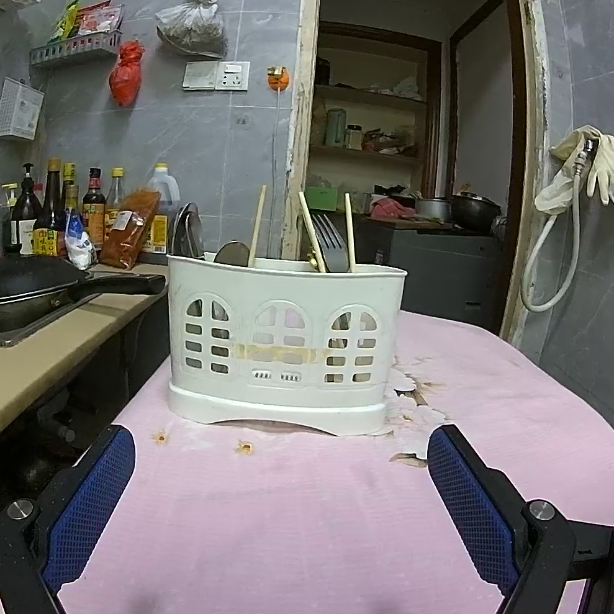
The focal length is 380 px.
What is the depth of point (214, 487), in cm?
21.9
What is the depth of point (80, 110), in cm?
85.3
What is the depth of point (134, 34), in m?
0.783
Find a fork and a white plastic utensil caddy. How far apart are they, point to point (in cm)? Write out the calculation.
Fork: at (329, 244), depth ≈ 31.6 cm
White plastic utensil caddy: at (285, 346), depth ≈ 27.1 cm
Difference in the image plane ≈ 9.2 cm
Depth difference = 31.6 − 27.1 = 4.5 cm
Straight-line distance = √(difference in the image plane² + depth difference²) = √(9.2² + 4.5²) = 10.2 cm
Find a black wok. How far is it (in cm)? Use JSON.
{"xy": [27, 287], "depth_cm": 49.5}
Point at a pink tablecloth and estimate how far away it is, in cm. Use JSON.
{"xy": [294, 539], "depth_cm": 18.1}
